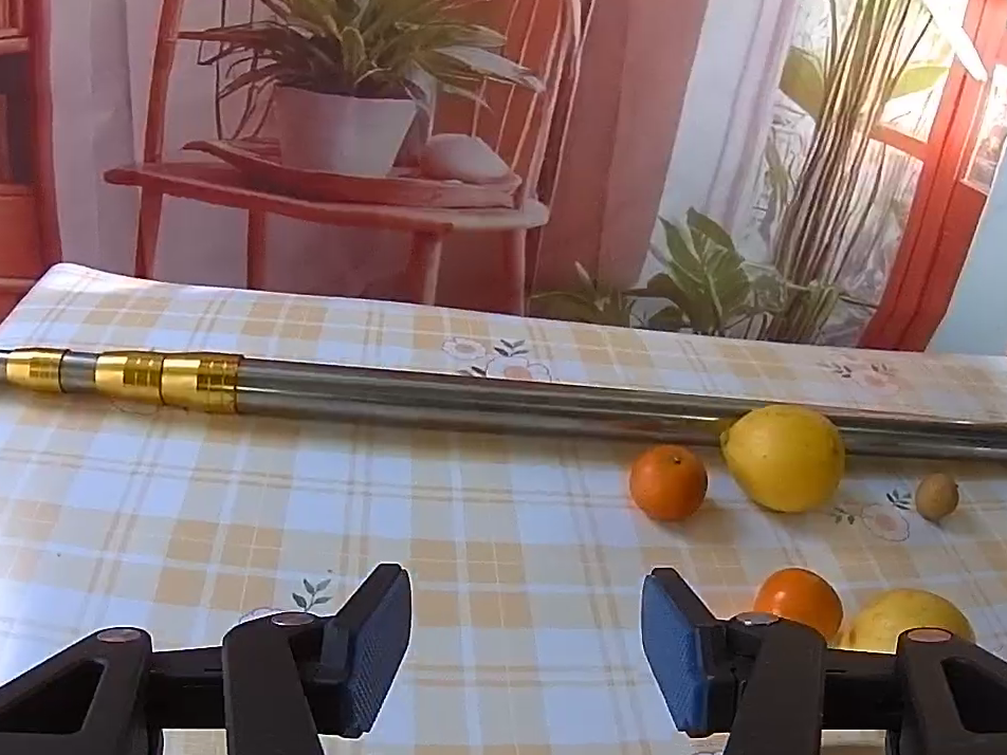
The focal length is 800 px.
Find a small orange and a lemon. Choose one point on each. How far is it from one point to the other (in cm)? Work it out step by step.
Small orange: pixel (669, 480), depth ~ 36.9 cm
Lemon: pixel (786, 456), depth ~ 37.4 cm
Difference across the image ~ 6.1 cm
Depth difference = 37.4 - 36.9 = 0.5 cm
Total distance = sqrt(difference across the image**2 + depth difference**2) = sqrt(6.1**2 + 0.5**2) = 6.1 cm
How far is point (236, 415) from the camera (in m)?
0.391
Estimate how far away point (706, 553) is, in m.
0.366
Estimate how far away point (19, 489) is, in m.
0.318
